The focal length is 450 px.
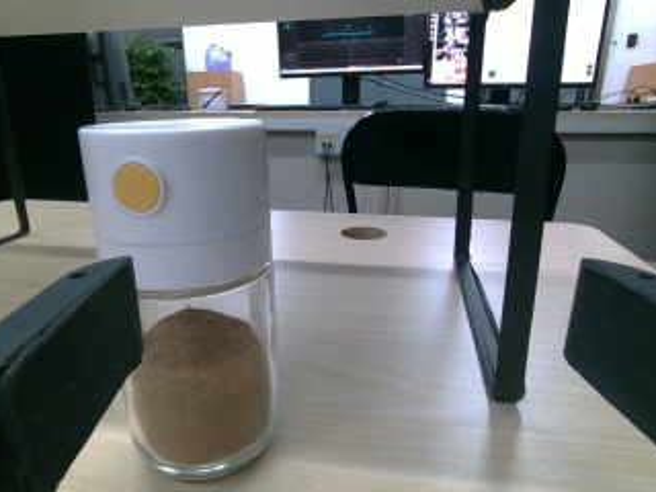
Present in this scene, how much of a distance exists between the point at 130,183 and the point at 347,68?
72.63 inches

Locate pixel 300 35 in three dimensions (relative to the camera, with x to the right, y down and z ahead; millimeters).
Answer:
(-114, -856, 1799)

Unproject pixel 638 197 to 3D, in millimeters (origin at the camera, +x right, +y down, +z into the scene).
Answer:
(999, -156, 1459)

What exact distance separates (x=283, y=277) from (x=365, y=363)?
13.6 centimetres

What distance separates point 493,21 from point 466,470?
1.783 meters

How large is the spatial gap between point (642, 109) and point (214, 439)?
1.798 meters

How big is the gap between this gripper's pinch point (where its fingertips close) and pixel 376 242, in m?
0.338

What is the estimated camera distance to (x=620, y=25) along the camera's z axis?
3.910m

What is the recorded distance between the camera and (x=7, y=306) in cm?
30.8

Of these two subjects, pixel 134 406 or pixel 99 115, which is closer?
pixel 134 406

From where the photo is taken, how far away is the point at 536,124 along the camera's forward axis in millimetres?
173

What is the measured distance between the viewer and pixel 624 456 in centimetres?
18.2

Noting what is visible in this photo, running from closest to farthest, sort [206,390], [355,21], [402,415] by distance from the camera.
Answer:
[206,390] → [402,415] → [355,21]

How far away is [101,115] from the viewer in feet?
5.450

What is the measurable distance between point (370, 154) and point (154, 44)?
13.983 ft

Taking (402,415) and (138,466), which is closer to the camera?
(138,466)

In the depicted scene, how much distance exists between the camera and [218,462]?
0.160 meters

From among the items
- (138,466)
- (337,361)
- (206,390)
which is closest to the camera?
(206,390)

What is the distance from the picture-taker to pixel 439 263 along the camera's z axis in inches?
15.48

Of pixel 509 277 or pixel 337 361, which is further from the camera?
pixel 337 361

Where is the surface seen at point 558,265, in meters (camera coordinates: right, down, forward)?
(0.199, 0.017, 0.391)

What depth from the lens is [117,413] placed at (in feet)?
0.665

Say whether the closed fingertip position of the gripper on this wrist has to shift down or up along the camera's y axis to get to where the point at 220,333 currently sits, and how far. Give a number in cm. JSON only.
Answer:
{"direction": "down", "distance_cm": 2.3}

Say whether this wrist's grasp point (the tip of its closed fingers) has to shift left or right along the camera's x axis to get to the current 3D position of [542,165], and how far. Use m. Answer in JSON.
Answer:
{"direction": "right", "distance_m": 0.079}

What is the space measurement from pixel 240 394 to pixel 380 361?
10.8cm

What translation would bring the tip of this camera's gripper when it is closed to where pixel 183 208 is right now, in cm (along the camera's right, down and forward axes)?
(-4.7, -1.7, 1.5)

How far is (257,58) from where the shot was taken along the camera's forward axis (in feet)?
14.744
